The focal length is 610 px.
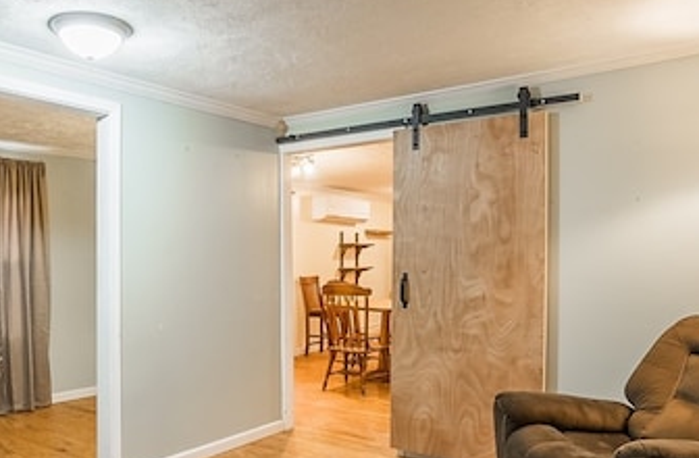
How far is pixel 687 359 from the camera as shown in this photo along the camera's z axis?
2945 millimetres

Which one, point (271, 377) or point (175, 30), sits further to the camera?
point (271, 377)

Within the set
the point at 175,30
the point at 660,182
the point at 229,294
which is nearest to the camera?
the point at 175,30

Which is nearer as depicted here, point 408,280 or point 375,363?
point 408,280

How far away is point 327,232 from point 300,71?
212 inches

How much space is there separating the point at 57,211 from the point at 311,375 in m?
3.20

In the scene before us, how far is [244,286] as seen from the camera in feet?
13.5

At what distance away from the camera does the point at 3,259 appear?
4624 millimetres

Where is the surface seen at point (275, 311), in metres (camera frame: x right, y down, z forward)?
(-0.56, 0.61, 4.40)

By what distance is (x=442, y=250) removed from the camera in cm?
377

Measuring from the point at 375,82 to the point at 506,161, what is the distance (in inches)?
34.2

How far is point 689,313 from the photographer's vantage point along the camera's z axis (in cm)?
323

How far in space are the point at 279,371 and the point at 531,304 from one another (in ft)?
6.10

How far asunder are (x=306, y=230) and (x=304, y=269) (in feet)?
1.78

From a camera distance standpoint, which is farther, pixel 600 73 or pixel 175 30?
pixel 600 73

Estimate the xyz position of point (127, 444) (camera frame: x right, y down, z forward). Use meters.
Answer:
(-1.25, 1.21, 3.18)

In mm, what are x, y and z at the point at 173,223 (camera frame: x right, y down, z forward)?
(-1076, -29, 3568)

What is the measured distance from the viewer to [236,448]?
154 inches

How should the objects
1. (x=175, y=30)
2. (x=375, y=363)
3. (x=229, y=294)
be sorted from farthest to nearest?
(x=375, y=363)
(x=229, y=294)
(x=175, y=30)

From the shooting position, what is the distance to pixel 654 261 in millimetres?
3331

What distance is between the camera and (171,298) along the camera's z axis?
11.6 feet

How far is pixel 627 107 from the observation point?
3.44m

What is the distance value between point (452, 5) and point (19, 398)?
433cm
